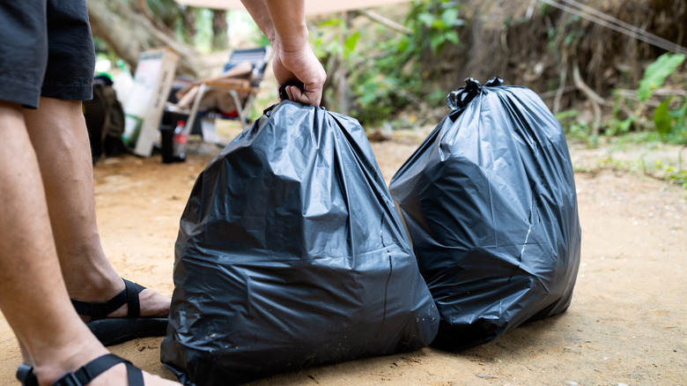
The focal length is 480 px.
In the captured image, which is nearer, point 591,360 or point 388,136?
point 591,360

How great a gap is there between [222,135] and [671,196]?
4.92 m

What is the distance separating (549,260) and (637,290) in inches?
28.4

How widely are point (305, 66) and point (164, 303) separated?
2.22 feet

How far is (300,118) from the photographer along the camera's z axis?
1.06 metres

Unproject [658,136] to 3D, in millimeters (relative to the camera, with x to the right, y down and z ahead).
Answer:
(2591, -468, 3984)

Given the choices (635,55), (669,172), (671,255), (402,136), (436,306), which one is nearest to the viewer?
(436,306)

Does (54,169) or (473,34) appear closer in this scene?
(54,169)

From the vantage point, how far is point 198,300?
931 millimetres

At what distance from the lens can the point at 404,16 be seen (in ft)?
26.4

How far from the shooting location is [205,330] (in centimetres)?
92

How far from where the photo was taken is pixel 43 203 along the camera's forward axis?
77 cm

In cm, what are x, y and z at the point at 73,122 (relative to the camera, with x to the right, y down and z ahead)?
(-59, -15, 105)

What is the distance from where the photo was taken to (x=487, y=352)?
4.02 ft

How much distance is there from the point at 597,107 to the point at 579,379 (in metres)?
4.41

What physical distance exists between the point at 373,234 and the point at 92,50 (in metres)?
0.72

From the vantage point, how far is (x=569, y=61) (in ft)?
16.8

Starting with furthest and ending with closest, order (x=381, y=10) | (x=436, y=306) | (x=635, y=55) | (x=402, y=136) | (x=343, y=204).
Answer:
(x=381, y=10) > (x=402, y=136) > (x=635, y=55) > (x=436, y=306) > (x=343, y=204)

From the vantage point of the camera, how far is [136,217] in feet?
8.73

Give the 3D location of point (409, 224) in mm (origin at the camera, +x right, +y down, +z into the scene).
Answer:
(184, 87, 1342)

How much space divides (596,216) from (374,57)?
5864 millimetres

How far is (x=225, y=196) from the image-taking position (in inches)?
37.4
